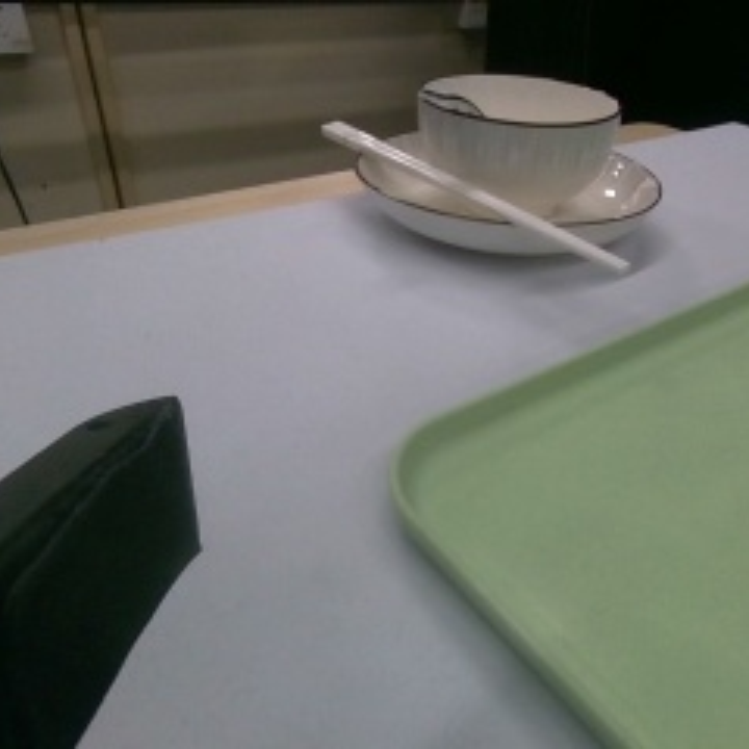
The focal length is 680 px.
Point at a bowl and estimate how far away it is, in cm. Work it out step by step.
Location: (519, 132)
Edges: (419, 102), (602, 164)
Size in pixels = sqrt((602 - 419)^2 + (164 - 102)^2) = 193 px
Real size: about 10.3 cm
Depth = focal length * real size / size in pixels = 680 * 10.3 / 193 = 36.3 cm
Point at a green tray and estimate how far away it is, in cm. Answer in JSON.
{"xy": [619, 497], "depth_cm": 21.7}
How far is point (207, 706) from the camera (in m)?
0.156
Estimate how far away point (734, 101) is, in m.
1.264
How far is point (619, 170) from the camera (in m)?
0.432
